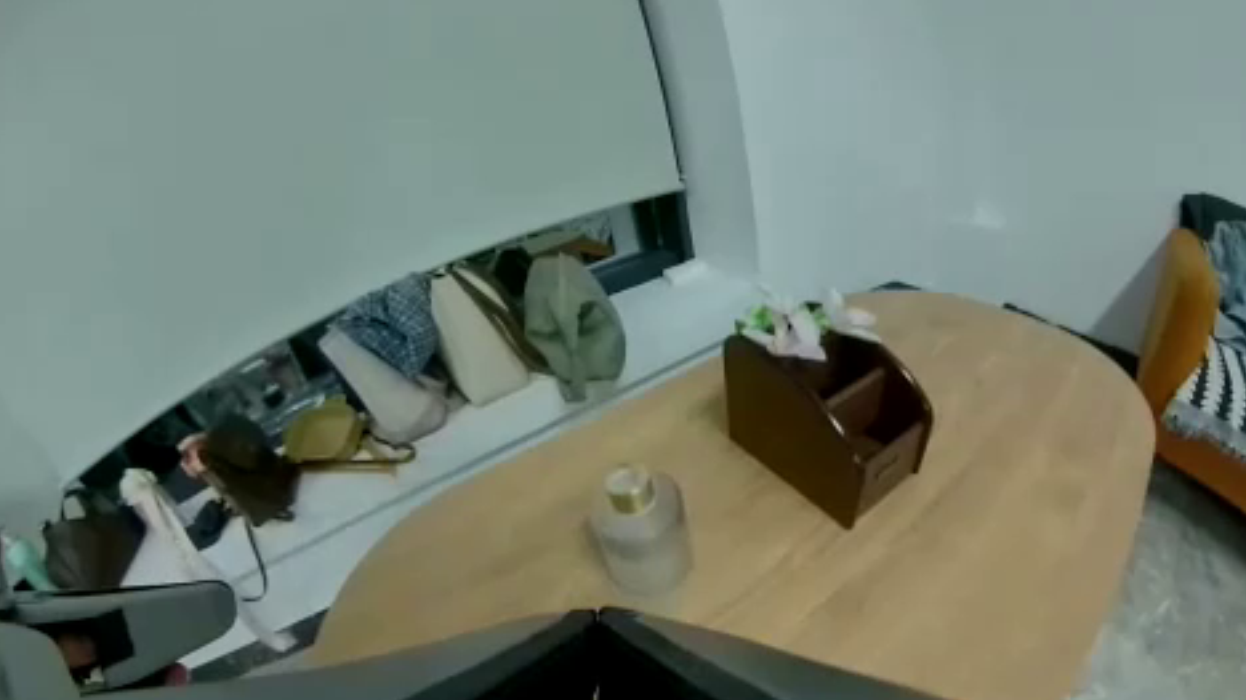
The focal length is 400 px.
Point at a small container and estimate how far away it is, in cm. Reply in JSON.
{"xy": [640, 528], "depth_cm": 24.7}
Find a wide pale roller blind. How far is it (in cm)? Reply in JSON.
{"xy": [286, 123], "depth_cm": 53.3}
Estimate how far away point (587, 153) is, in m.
0.81
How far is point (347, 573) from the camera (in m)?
0.73
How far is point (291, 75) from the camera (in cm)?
49.9
